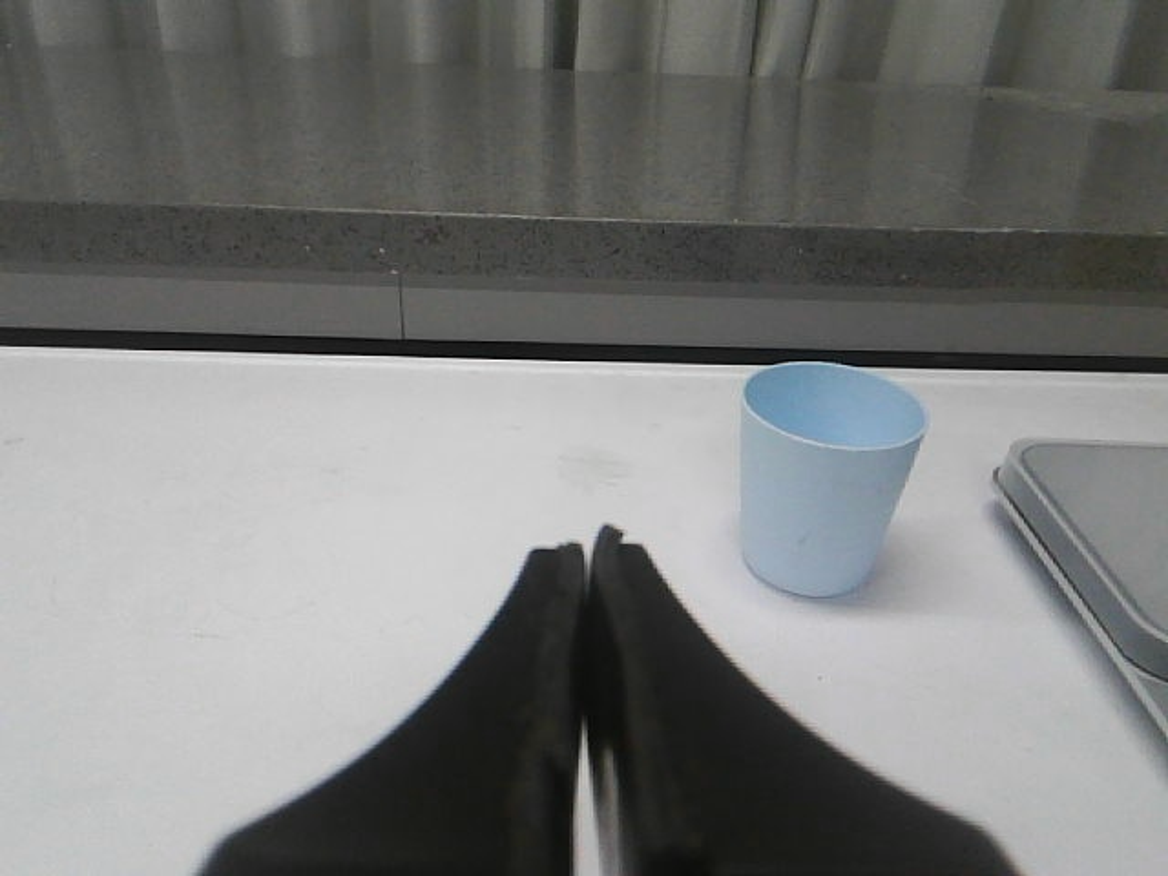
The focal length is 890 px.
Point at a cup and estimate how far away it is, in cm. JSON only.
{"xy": [829, 477], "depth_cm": 34.8}
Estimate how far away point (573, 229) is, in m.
0.54
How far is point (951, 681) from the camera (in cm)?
34.5
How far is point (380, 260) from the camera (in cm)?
54.6
